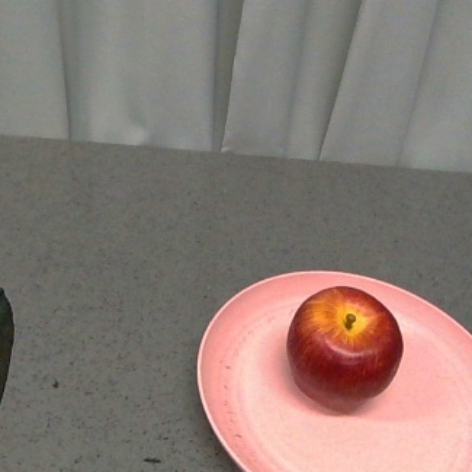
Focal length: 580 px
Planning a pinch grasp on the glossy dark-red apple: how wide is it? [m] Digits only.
0.076
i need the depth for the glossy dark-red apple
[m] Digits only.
0.387
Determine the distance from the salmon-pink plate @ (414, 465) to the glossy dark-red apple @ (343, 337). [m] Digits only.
0.097
